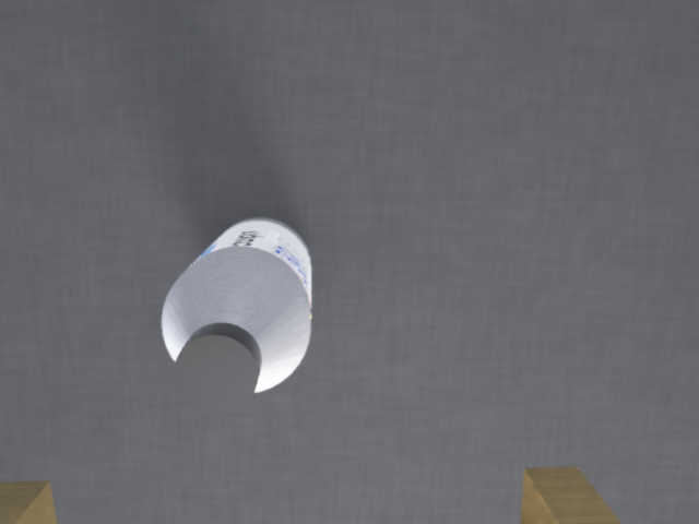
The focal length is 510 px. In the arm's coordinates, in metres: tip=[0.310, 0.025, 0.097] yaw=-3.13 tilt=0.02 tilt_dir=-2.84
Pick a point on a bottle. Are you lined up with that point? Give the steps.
Bottle: pixel (239, 316)
Going straight down, the gripper lands at: (299, 332)
Offset right in the image ≈ -0.023 m
Offset up in the image ≈ 0.016 m
Image right, in the arm's axes = (cos(yaw), sin(yaw)) = (cos(-3.13), sin(-3.13)) = (-1.000, -0.012)
Image up, in the arm's axes = (-sin(yaw), cos(yaw)) = (0.012, -1.000)
Move = offset right · image right + offset up · image up = -0.023 · (-1.000, -0.012) + 0.016 · (0.012, -1.000) = (0.023, -0.016) m
New position = tip + move = (0.310, 0.025) + (0.023, -0.016) = (0.333, 0.009) m
Length of the move = √(0.023² + (-0.016)²) = 0.028 m
Lined up (within 0.02 m)? 0.028 ≥ 0.02, so no
